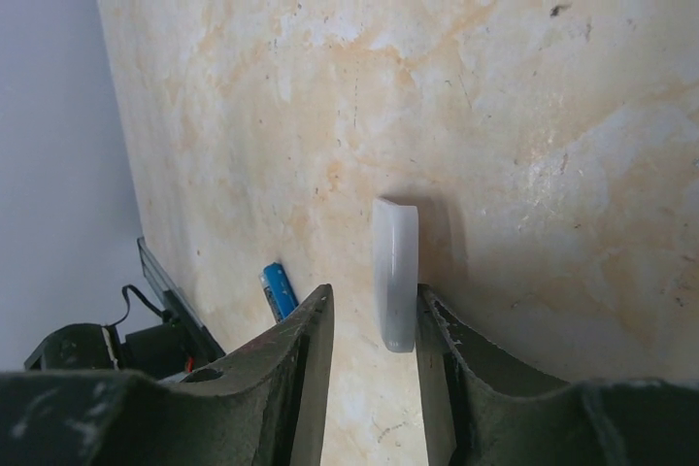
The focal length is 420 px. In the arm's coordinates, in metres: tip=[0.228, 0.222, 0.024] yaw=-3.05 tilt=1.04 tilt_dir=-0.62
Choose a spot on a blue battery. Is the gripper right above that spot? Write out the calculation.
Blue battery: at (276, 285)
Spot straight below the gripper: (378, 292)
Gap right in the picture ≈ -0.106 m
Gap up in the picture ≈ -0.033 m
Picture right, in the arm's axes = (cos(yaw), sin(yaw)) = (cos(-3.05), sin(-3.05)) = (-0.996, -0.091)
Picture up, in the arm's axes = (-sin(yaw), cos(yaw)) = (0.091, -0.996)
Move = gap right · picture right + gap up · picture up = -0.106 · (-0.996, -0.091) + (-0.033) · (0.091, -0.996) = (0.103, 0.043) m
Target = tip + move = (0.228, 0.222) + (0.103, 0.043) = (0.331, 0.265) m
Distance to move = √(0.103² + 0.043²) = 0.112 m
Lined up (within 0.02 m)? 0.112 ≥ 0.02, so no
